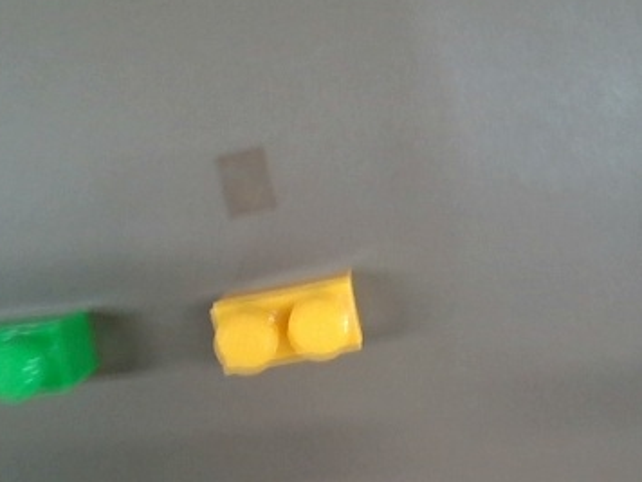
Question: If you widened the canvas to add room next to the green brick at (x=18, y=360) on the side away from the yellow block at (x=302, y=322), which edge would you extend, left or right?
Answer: left

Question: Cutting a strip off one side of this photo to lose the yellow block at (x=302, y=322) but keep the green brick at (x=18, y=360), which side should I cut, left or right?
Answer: right

